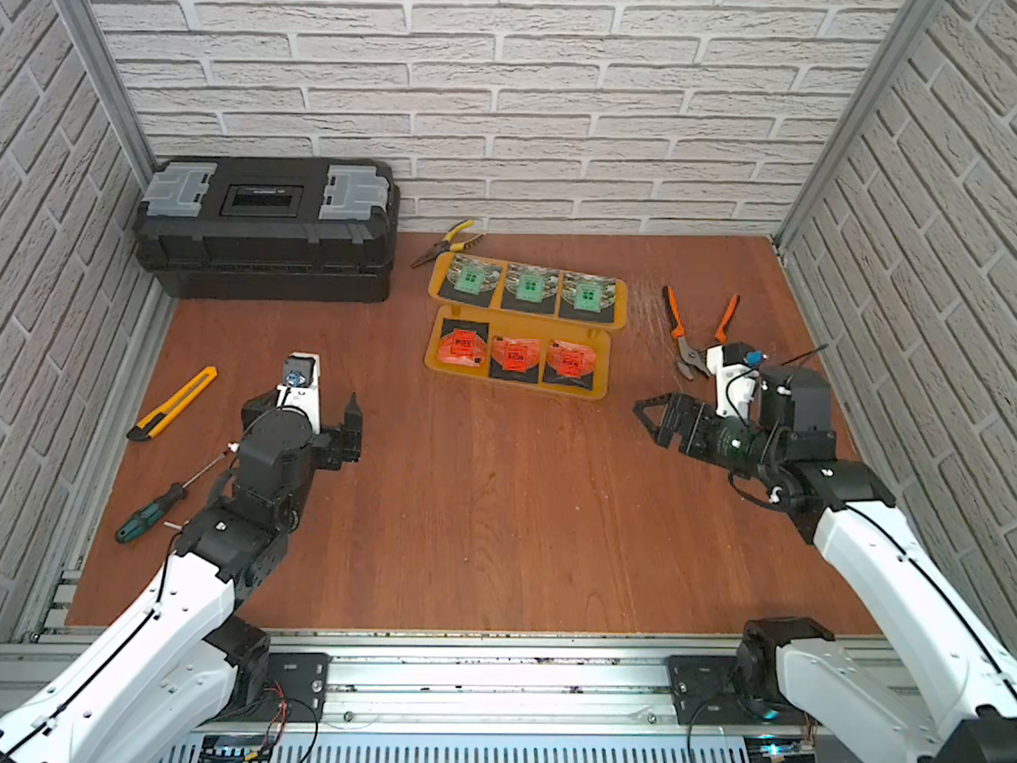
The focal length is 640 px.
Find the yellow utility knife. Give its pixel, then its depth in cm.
(190, 394), 99.7 cm
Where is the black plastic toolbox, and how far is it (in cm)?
(287, 229), 100.9 cm
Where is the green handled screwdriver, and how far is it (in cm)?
(155, 509), 86.9 cm
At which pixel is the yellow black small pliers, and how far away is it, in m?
(454, 240), 1.219 m
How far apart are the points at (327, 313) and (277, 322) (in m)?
0.09
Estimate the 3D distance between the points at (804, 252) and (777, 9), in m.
0.49
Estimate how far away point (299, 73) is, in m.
1.01
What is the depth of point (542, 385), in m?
1.01
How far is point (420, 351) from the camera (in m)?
1.06
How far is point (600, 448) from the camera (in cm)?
95.7
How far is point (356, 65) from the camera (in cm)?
100.0
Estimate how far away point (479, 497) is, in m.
0.91
